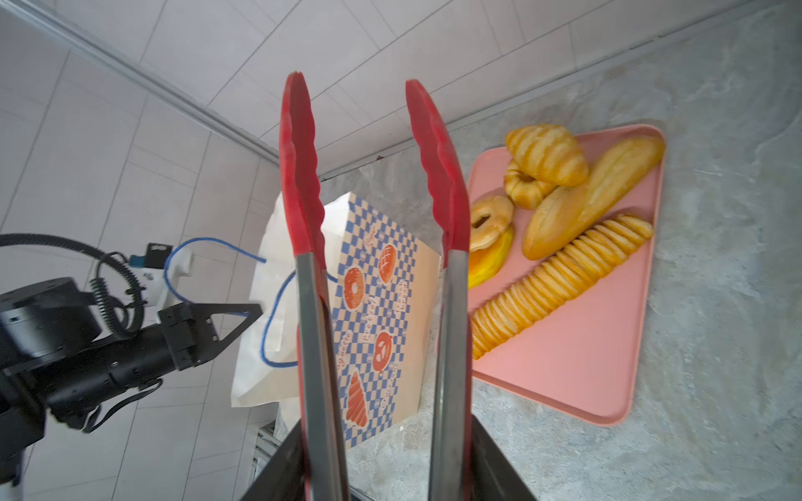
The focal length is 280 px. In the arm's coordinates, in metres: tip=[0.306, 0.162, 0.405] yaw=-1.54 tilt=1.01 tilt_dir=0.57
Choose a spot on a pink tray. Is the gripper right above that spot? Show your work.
Pink tray: pixel (566, 364)
Spot straight below the gripper: (390, 426)
Gap right in the picture: about -0.002 m
Gap up in the picture: about 0.033 m
Picture right, in the arm's axes = (cos(yaw), sin(yaw)) = (cos(-1.54), sin(-1.54)) = (0.031, -1.000)
Picture up, in the arm's axes = (-sin(yaw), cos(yaw)) = (1.000, 0.031)
Move = gap right * picture right + gap up * picture up = -0.002 * (0.031, -1.000) + 0.033 * (1.000, 0.031) = (0.033, 0.003) m
Goal = tip + move = (0.306, 0.162) + (0.033, 0.003) = (0.339, 0.165) m
Distance to move = sqrt(0.033^2 + 0.003^2) = 0.033 m
Lined up (within 0.02 m)? 0.033 >= 0.02, so no
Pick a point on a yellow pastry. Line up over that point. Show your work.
Yellow pastry: pixel (544, 148)
Spot straight below the gripper: (390, 426)
Gap right in the picture: about 0.034 m
Gap up in the picture: about 0.286 m
Picture right, in the arm's axes = (cos(yaw), sin(yaw)) = (cos(-1.54), sin(-1.54)) = (0.031, -1.000)
Picture up, in the arm's axes = (-sin(yaw), cos(yaw)) = (1.000, 0.031)
Move = gap right * picture right + gap up * picture up = 0.034 * (0.031, -1.000) + 0.286 * (1.000, 0.031) = (0.287, -0.025) m
Goal = tip + move = (0.306, 0.162) + (0.287, -0.025) = (0.593, 0.137) m
Distance to move = sqrt(0.287^2 + (-0.025)^2) = 0.288 m
Lined up before the move (within 0.02 m)? 0.288 >= 0.02, so no
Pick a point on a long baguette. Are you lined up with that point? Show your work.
Long baguette: pixel (589, 258)
Spot straight below the gripper: (390, 426)
Gap right in the picture: about 0.052 m
Gap up in the picture: about 0.155 m
Picture right, in the arm's axes = (cos(yaw), sin(yaw)) = (cos(-1.54), sin(-1.54)) = (0.031, -1.000)
Picture up, in the arm's axes = (-sin(yaw), cos(yaw)) = (1.000, 0.031)
Move = gap right * picture right + gap up * picture up = 0.052 * (0.031, -1.000) + 0.155 * (1.000, 0.031) = (0.157, -0.047) m
Goal = tip + move = (0.306, 0.162) + (0.157, -0.047) = (0.463, 0.115) m
Distance to move = sqrt(0.157^2 + (-0.047)^2) = 0.164 m
Lined up (within 0.02 m)? 0.164 >= 0.02, so no
